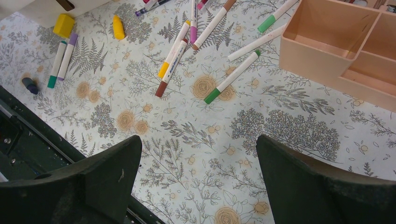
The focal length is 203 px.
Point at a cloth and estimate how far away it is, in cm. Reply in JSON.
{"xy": [196, 154], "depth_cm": 34.2}
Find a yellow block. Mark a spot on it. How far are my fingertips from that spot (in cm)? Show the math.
Where the fingertips would meet: pixel (198, 139), depth ≈ 14.9 cm
Yellow block: pixel (63, 24), depth ≈ 49.4 cm
Forward = object depth − fingertip depth = 49.4 − 14.9 = 34.5 cm
Right of the fingertips ≈ -33.6 cm
Down from the fingertips ≈ -23.9 cm
Straight-line distance = √(forward² + right² + down²) = √(34.5² + (-33.6)² + (-23.9)²) = 53.8 cm
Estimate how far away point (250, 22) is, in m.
0.357
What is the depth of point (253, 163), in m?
0.310
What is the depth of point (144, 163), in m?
0.370
